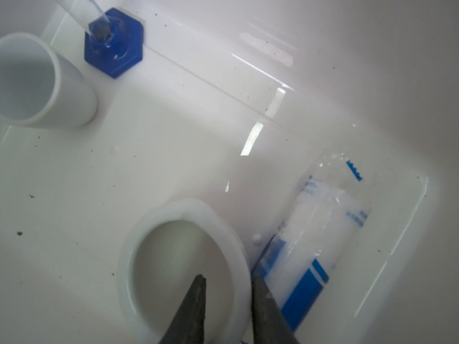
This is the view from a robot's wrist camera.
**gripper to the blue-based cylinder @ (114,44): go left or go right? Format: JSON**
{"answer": "left"}

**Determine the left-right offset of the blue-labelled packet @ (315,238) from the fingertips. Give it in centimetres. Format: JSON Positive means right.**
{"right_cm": 4.6}

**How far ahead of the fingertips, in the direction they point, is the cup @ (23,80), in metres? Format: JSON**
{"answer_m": 0.061}

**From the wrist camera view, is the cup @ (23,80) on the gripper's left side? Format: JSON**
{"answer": true}

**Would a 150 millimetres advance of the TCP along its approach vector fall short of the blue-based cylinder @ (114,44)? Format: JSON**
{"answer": false}

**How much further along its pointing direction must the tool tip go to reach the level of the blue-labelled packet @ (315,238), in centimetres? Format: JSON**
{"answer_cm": 1.2}

